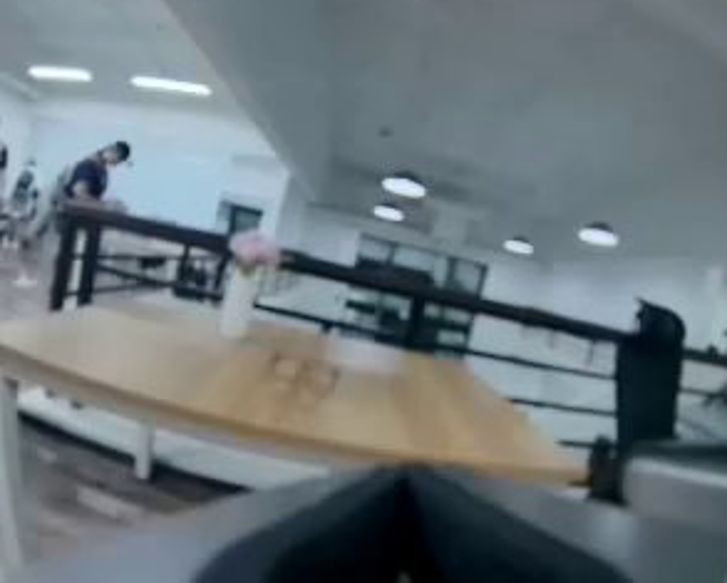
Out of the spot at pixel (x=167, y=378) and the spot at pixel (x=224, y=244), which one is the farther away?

the spot at pixel (x=224, y=244)

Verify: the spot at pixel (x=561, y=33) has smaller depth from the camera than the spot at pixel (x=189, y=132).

yes

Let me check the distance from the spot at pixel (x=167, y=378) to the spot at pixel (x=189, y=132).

18.2 feet

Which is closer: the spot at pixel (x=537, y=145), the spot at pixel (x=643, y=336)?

the spot at pixel (x=643, y=336)

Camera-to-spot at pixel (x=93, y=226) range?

4.6 feet

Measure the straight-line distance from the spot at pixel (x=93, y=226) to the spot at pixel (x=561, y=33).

12.5 feet

